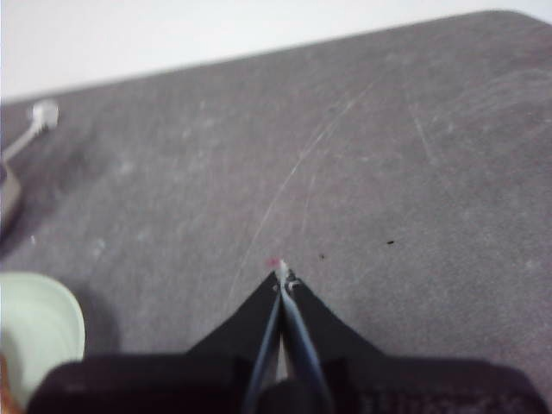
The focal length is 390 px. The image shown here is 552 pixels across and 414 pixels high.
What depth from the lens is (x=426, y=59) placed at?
0.57m

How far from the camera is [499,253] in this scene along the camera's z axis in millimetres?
271

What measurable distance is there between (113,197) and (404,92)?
36.8cm

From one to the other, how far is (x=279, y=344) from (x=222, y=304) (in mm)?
159

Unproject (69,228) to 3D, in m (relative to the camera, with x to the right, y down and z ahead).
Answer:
(-0.202, 0.022, 0.370)

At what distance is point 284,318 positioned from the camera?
0.373 feet

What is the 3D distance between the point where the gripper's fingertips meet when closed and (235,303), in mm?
147

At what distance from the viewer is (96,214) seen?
0.38 meters

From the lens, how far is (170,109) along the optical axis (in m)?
0.57

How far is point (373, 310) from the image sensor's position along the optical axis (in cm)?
24.9

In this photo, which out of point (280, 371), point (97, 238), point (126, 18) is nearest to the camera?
point (280, 371)

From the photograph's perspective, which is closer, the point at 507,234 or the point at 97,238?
the point at 507,234

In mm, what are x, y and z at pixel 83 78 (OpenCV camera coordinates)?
(-367, -234, 718)

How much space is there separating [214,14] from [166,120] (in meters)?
0.26

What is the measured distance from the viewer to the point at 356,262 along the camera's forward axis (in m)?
0.28

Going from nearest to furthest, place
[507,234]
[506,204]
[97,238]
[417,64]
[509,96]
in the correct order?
1. [507,234]
2. [506,204]
3. [97,238]
4. [509,96]
5. [417,64]

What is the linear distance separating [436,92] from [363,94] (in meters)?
0.09

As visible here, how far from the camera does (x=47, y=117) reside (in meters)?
0.57

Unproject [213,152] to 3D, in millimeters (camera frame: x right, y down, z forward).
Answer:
(-80, -62, 448)

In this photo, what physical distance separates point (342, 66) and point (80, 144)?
39.4 centimetres

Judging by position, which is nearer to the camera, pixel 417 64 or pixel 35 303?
pixel 35 303

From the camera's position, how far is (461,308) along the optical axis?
241 millimetres

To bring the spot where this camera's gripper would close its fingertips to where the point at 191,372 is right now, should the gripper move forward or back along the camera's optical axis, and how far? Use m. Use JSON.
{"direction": "back", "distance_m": 0.079}

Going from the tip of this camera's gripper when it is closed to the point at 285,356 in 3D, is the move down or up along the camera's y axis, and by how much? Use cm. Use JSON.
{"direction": "down", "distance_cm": 1.9}

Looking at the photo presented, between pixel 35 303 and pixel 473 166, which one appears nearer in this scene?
pixel 35 303

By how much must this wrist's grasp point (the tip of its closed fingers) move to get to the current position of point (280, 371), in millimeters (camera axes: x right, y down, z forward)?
(-1, 70, 91)

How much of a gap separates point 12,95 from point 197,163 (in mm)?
519
